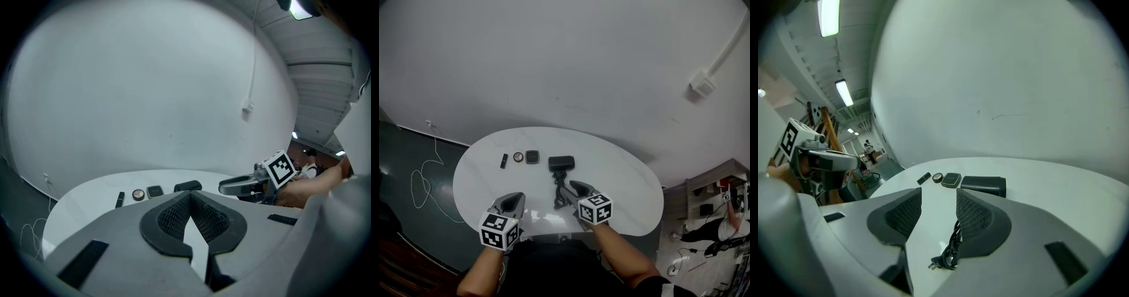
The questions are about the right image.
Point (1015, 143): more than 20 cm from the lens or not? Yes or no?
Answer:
yes
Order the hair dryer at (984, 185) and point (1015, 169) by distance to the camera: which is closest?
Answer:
Going with the hair dryer at (984, 185).
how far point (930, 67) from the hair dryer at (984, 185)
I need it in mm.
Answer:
~591 mm
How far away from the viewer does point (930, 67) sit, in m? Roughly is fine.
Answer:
Maybe 0.40 m.
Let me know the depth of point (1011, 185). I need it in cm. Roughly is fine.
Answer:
That's 25 cm.
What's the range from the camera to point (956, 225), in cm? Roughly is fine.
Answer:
I'd say 20 cm.
